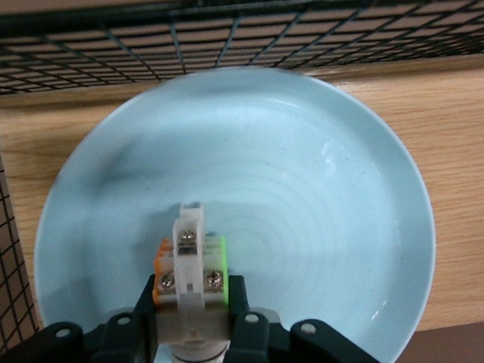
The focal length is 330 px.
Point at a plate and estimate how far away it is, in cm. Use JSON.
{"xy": [311, 188], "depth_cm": 16.6}
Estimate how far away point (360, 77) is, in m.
0.16
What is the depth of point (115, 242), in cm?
16.3
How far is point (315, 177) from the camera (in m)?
0.17
